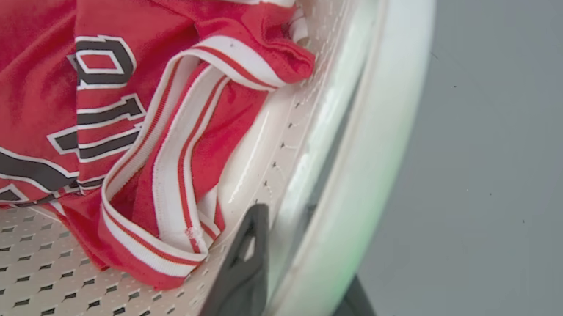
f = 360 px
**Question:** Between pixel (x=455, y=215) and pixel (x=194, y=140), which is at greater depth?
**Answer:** pixel (x=455, y=215)

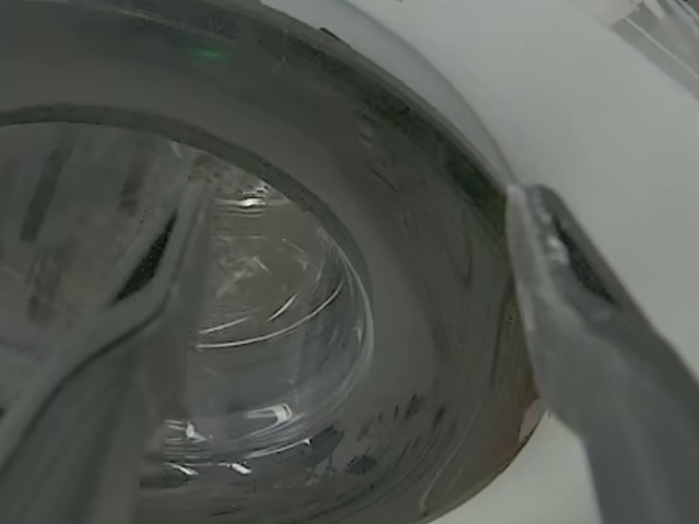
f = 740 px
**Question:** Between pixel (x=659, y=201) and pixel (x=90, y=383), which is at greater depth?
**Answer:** pixel (x=659, y=201)

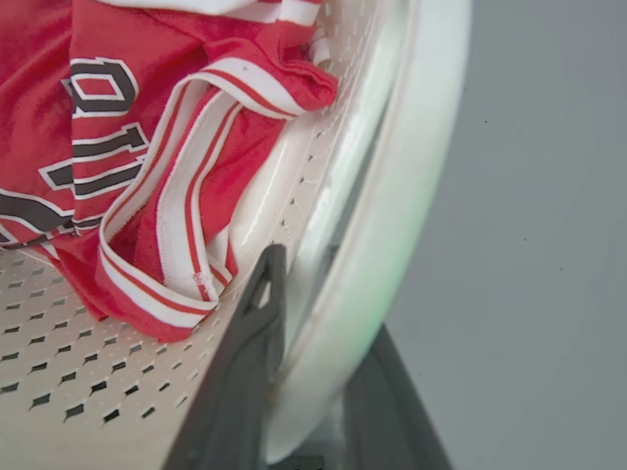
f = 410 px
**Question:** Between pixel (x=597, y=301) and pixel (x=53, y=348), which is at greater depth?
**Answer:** pixel (x=597, y=301)

